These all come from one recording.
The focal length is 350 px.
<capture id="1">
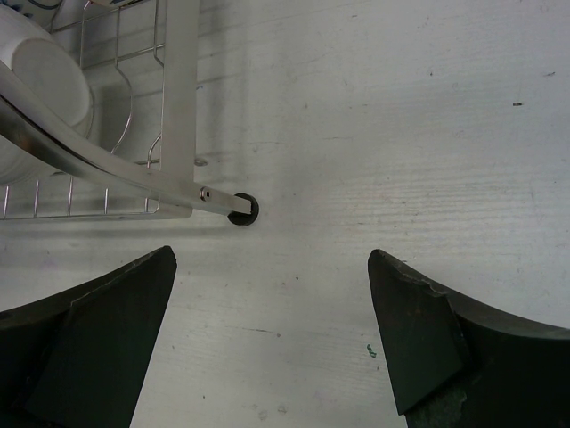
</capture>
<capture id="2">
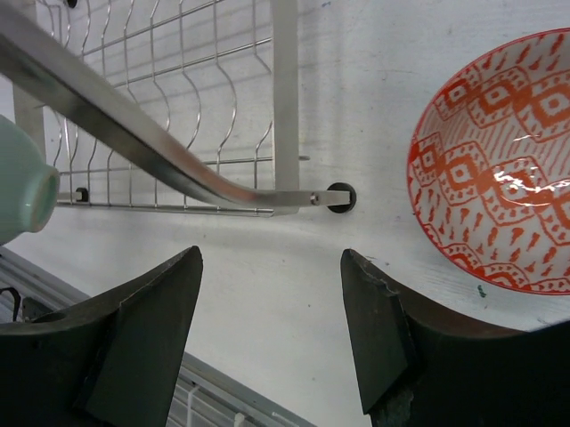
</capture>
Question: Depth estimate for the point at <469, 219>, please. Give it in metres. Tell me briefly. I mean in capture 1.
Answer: Approximately 0.200 m.

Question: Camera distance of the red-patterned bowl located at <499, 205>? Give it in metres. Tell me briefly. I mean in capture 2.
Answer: The camera is 0.202 m from the red-patterned bowl located at <499, 205>.

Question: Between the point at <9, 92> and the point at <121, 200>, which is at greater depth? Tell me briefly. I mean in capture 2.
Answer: The point at <9, 92> is the farther one.

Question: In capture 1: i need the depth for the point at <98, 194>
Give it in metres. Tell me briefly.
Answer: About 0.316 m from the camera.

